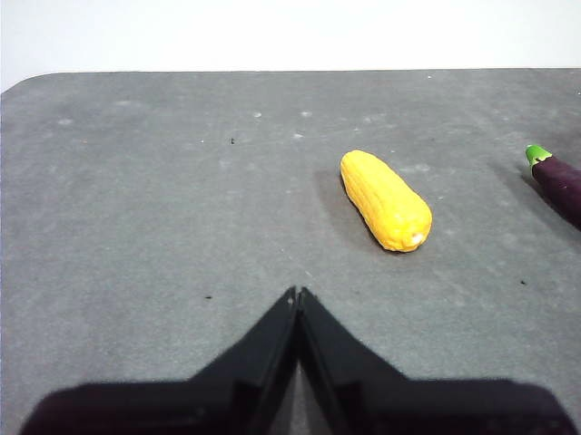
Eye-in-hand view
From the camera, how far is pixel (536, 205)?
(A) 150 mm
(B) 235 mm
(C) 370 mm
C
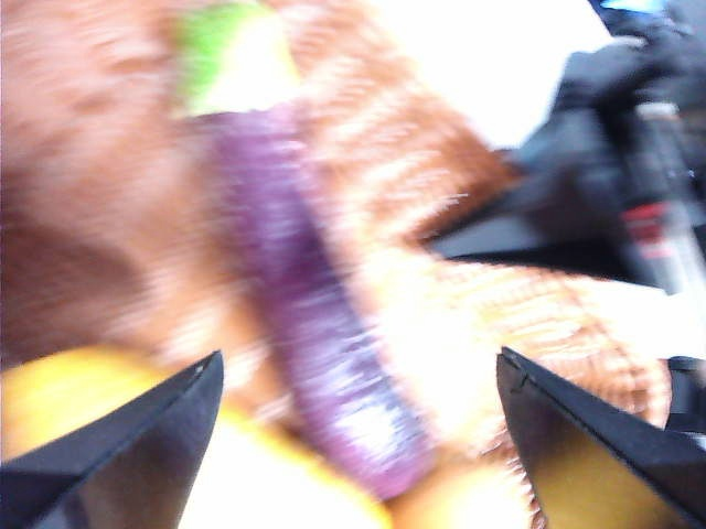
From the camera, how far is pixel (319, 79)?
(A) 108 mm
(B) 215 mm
B
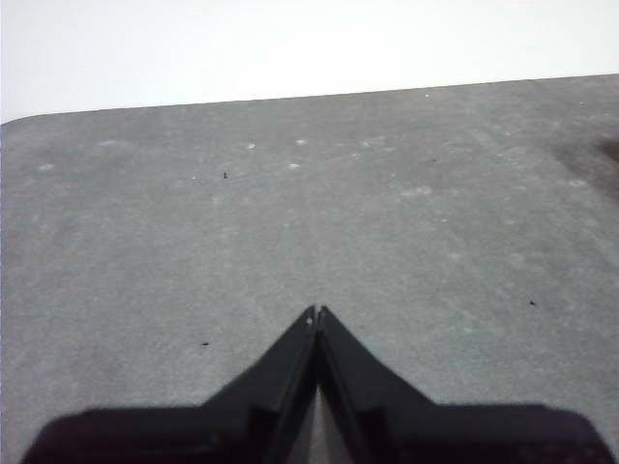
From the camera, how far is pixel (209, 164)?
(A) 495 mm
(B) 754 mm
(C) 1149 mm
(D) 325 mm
A
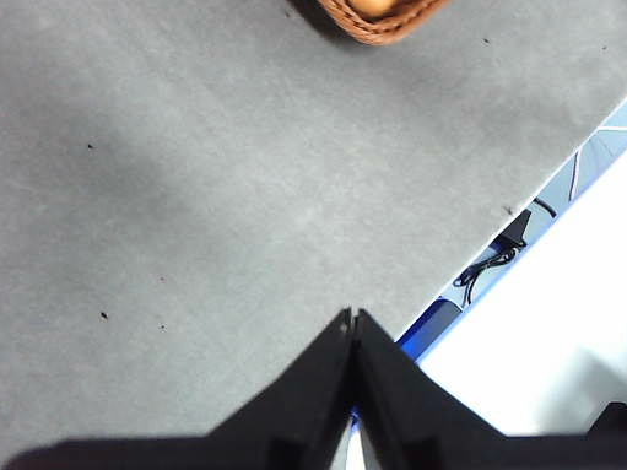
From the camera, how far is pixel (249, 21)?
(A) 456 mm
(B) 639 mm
A
